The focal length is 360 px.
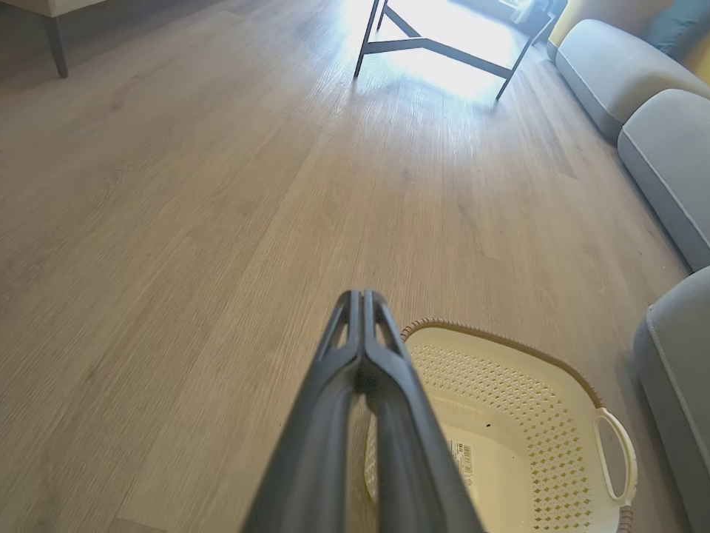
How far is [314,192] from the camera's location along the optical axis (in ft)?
2.728

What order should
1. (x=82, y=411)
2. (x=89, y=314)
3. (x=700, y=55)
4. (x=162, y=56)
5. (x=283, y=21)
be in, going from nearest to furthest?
(x=82, y=411)
(x=89, y=314)
(x=162, y=56)
(x=283, y=21)
(x=700, y=55)

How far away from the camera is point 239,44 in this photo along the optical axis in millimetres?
1224

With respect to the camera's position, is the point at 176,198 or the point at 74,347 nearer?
the point at 74,347

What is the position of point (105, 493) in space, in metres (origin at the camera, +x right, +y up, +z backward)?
(-0.271, -0.247, -0.400)

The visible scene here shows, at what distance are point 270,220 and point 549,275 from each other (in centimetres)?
66.0

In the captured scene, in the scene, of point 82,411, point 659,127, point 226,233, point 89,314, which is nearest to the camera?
point 82,411

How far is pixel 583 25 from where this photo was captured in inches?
79.69

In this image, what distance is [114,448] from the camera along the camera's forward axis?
0.430m

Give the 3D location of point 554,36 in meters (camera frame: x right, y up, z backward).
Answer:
(1.359, 1.574, -2.322)

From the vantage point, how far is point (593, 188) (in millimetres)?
1236

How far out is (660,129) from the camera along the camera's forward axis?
1.245 metres

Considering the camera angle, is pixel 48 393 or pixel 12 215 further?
pixel 12 215

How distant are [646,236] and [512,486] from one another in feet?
3.381

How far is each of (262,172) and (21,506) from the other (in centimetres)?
66.3

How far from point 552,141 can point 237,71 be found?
47.48 inches

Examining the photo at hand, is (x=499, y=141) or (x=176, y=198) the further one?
(x=499, y=141)

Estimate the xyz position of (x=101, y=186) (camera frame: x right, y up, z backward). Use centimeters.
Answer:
(-47.6, 15.1, -68.8)

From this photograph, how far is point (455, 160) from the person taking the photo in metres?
1.095

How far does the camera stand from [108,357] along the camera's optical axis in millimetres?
499

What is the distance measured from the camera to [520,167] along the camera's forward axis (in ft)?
3.881

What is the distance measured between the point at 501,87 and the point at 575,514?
1.611 metres

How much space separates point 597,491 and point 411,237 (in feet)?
1.790
